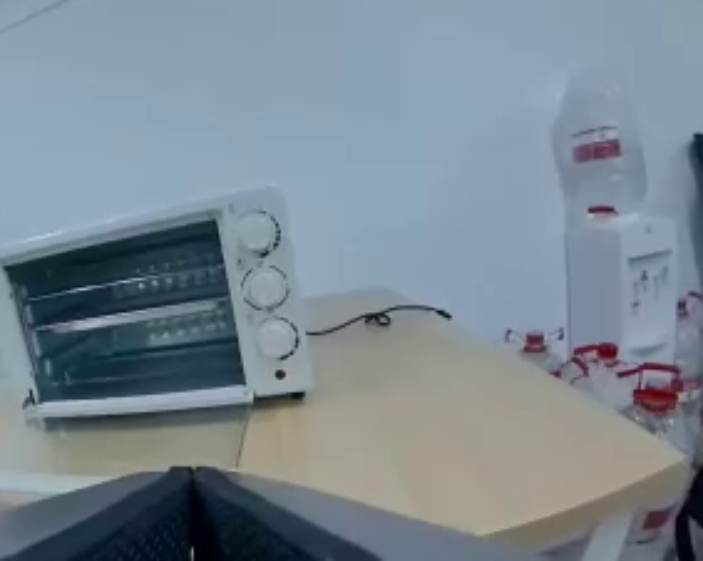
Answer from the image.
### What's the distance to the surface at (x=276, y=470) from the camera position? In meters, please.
Estimated at 0.333 m.

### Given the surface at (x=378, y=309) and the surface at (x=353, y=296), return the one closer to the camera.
It's the surface at (x=378, y=309).

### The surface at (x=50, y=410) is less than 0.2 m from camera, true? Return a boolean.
false

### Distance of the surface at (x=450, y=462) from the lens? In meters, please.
0.339 m, roughly.

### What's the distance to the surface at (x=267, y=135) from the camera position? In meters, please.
The surface at (x=267, y=135) sits about 1.237 m away.

